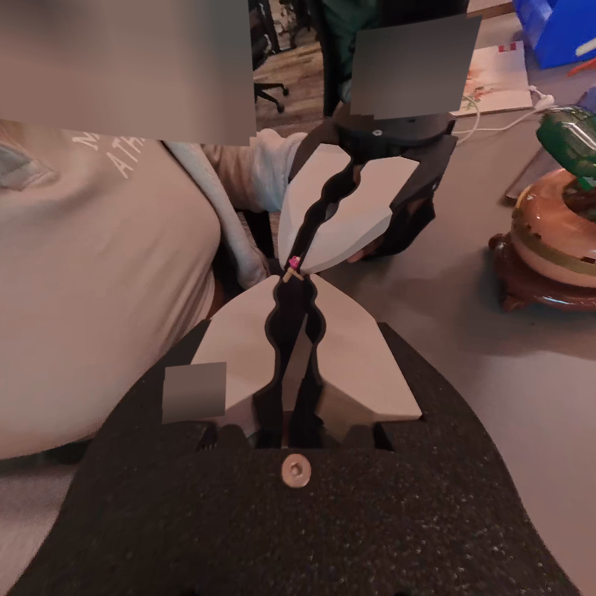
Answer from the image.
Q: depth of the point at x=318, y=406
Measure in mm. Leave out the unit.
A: 72
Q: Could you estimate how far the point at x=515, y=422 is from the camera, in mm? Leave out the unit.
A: 153
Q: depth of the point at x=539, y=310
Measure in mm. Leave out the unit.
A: 182
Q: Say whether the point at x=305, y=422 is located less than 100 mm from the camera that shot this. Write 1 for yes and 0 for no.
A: 0
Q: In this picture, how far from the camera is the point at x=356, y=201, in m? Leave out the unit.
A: 0.132
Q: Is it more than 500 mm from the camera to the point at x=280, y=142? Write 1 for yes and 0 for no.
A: 0
